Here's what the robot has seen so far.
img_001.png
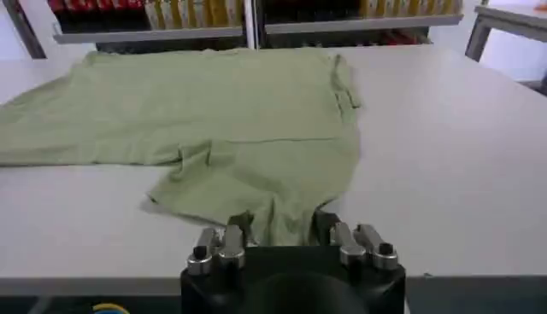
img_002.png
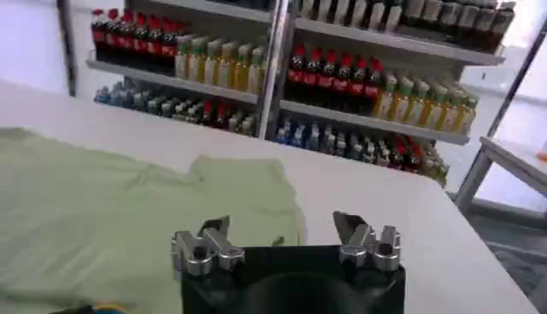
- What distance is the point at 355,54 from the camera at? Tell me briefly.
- About 1482 millimetres from the camera.
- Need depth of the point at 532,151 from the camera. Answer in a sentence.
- Its depth is about 1079 millimetres.
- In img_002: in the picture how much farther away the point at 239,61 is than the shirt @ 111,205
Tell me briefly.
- Approximately 952 millimetres.
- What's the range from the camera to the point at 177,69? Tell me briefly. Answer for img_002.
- About 1370 millimetres.
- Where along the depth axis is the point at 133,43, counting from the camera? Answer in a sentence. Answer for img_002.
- It's 1346 millimetres away.
